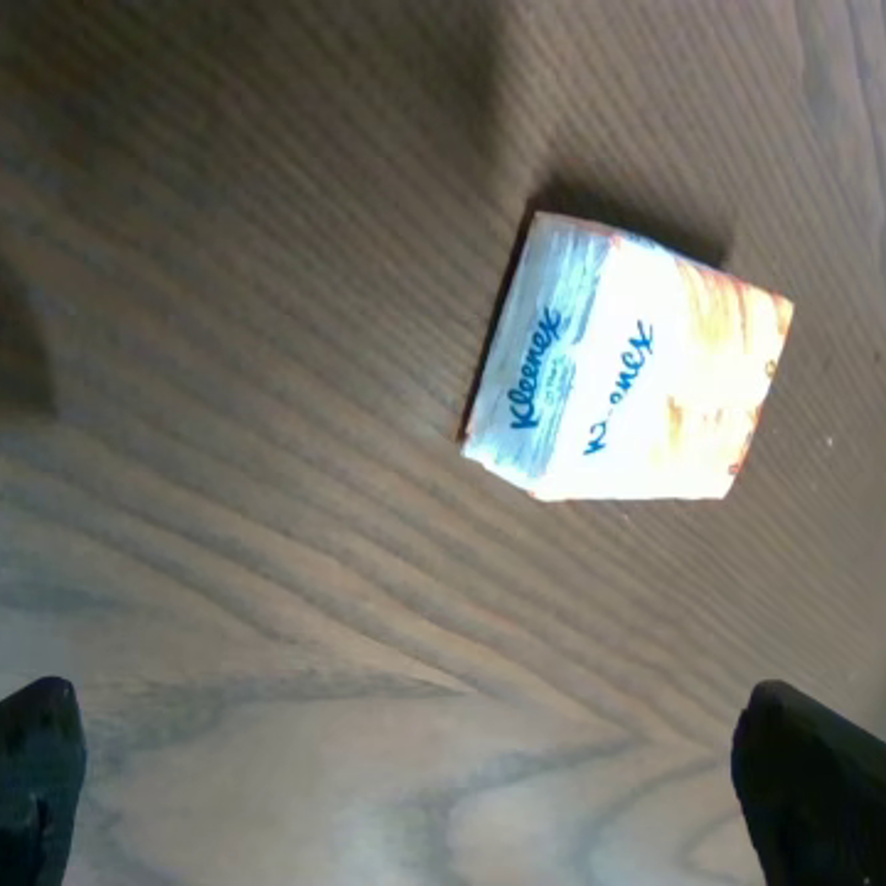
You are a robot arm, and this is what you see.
Q1. What's the forward offset of the small Kleenex tissue pack from the fingertips along the tool axis?
a: 16.7 cm
b: 36.2 cm
c: 7.7 cm
A1. c

Q2. In this picture, the small Kleenex tissue pack is left of the gripper or right?
a: left
b: right
A2. b

